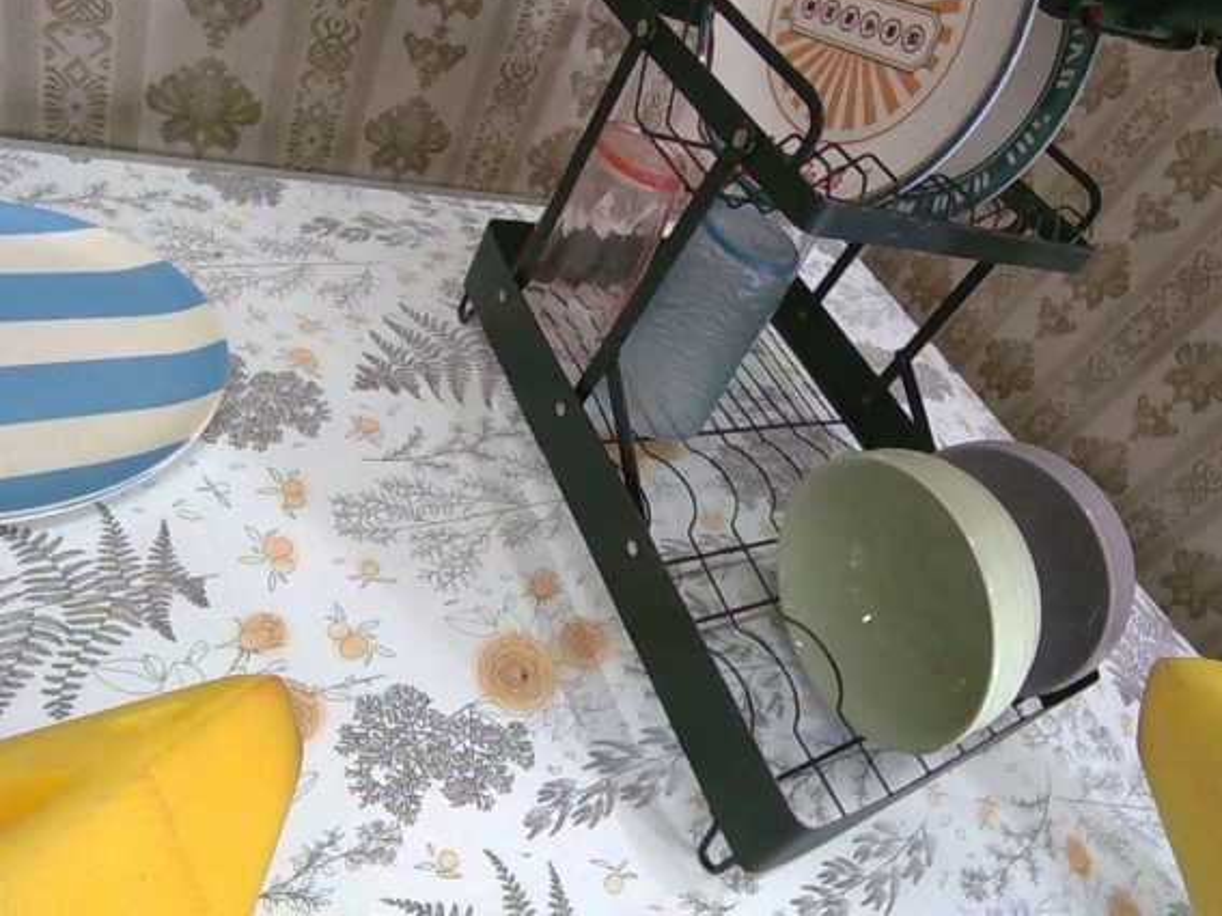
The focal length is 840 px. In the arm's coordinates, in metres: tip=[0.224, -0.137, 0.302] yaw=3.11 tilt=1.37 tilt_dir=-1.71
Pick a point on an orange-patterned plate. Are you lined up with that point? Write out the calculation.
Orange-patterned plate: pixel (873, 16)
Spot straight below the gripper: below the picture
Offset right in the picture ~ 0.087 m
Offset up in the picture ~ 0.384 m
Picture right, in the arm's axes = (cos(yaw), sin(yaw)) = (cos(3.11), sin(3.11)) = (-1.000, 0.032)
Picture up, in the arm's axes = (-sin(yaw), cos(yaw)) = (-0.032, -1.000)
Move = offset right * picture right + offset up * picture up = 0.087 * (-1.000, 0.032) + 0.384 * (-0.032, -1.000) = (-0.099, -0.381) m
Goal = tip + move = (0.224, -0.137) + (-0.099, -0.381) = (0.125, -0.518) m
Distance to move = sqrt((-0.099)**2 + (-0.381)**2) = 0.394 m
Lined up (within 0.02 m)? 0.394 >= 0.02, so no
